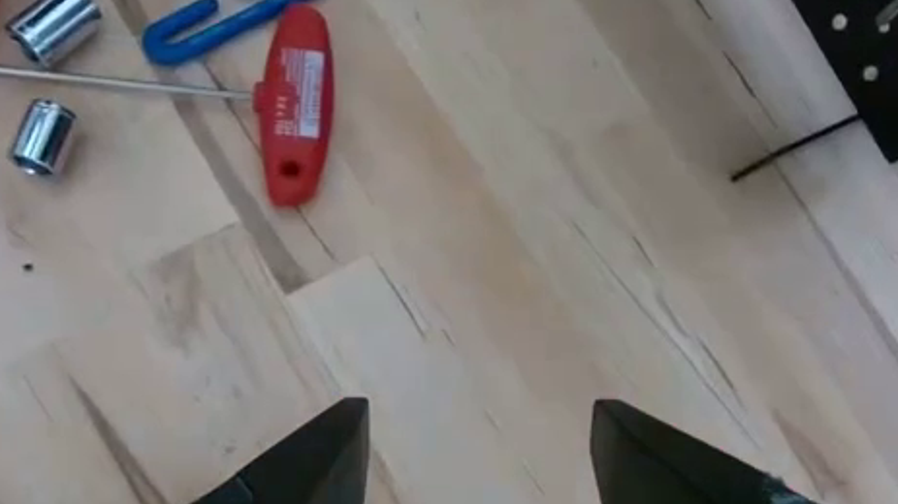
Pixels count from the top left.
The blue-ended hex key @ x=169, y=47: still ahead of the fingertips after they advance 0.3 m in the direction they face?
No.
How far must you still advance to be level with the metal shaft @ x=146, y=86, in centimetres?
13.3 cm.
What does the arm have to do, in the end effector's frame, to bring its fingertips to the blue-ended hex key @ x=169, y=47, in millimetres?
100 mm left / 65 mm up / 142 mm forward.
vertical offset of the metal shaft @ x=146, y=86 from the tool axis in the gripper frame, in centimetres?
5.2 cm up.
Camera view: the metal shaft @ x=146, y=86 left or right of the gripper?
Left.
